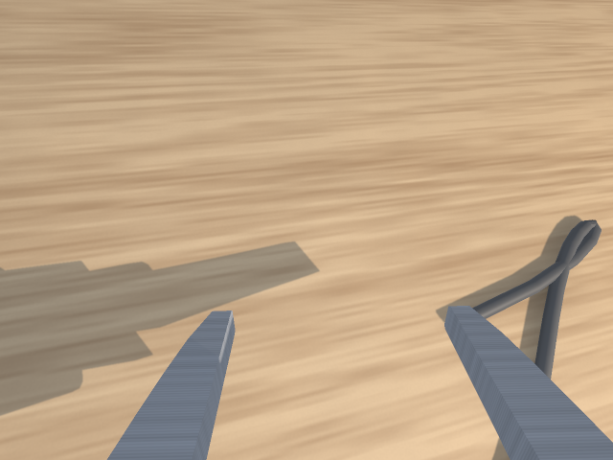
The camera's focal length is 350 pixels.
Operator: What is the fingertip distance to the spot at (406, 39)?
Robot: 6.8 inches
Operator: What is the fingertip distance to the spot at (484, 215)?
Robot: 3.8 inches
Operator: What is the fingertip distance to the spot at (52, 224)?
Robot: 4.3 inches
